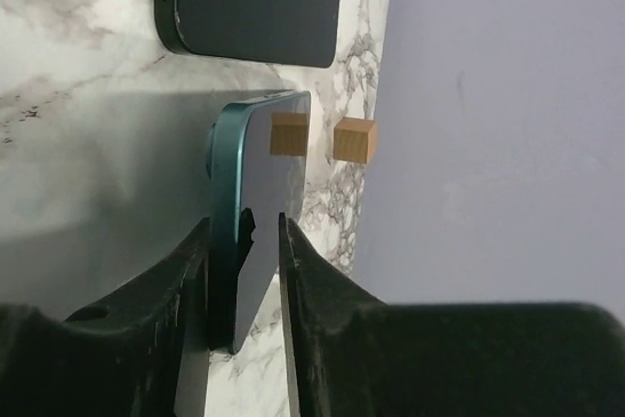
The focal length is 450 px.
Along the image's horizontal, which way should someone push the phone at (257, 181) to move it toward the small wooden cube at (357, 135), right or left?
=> Right.
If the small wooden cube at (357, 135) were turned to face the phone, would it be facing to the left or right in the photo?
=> Left.
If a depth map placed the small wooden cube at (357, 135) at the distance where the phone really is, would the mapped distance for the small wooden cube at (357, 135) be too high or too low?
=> Too low.
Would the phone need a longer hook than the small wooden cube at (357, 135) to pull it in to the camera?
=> No.
